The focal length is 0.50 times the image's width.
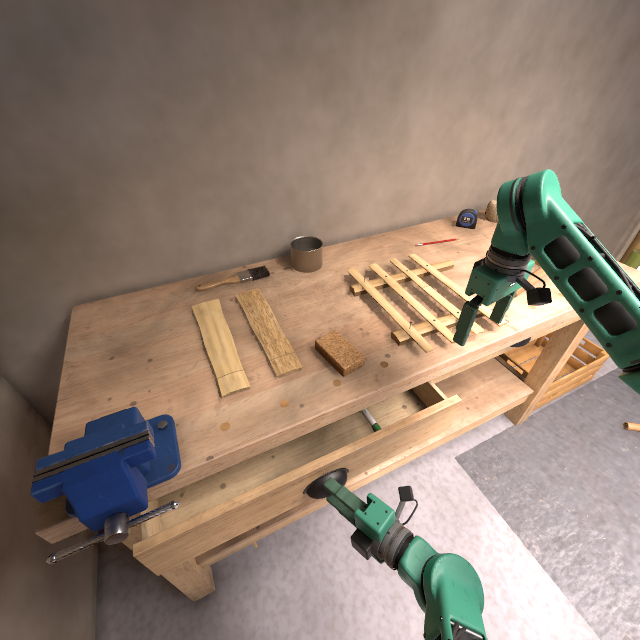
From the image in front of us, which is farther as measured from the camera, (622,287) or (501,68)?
(501,68)

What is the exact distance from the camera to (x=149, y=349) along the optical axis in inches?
30.99

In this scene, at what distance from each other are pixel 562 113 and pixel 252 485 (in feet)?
5.620

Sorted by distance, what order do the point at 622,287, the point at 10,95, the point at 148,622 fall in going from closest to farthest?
the point at 622,287 < the point at 10,95 < the point at 148,622

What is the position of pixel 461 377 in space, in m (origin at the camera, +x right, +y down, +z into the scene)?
(0.621, 0.252, 1.446)

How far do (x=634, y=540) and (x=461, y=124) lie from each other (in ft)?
5.232

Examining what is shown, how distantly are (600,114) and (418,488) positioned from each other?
174.3 centimetres

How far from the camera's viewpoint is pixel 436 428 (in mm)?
767

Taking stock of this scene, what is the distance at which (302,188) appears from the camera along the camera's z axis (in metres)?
1.016

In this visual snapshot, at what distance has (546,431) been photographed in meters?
1.511

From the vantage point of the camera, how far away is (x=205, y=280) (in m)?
1.014

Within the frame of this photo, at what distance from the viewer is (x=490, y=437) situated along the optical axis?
1.493 m

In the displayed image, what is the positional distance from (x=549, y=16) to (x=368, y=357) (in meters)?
1.240

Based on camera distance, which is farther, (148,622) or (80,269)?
(148,622)

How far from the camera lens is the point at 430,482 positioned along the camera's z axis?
1344mm

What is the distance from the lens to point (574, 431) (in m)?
1.510

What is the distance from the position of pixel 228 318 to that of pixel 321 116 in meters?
0.616

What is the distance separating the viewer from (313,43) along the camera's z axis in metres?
0.810

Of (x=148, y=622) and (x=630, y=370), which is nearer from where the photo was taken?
(x=630, y=370)

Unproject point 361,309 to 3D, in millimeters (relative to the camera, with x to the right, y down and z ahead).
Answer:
(113, -29, 897)

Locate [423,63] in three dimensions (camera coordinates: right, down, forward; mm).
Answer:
(299, -742, 954)

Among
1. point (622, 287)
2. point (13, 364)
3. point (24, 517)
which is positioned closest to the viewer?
point (622, 287)

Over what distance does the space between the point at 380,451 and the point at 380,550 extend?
7.73 inches
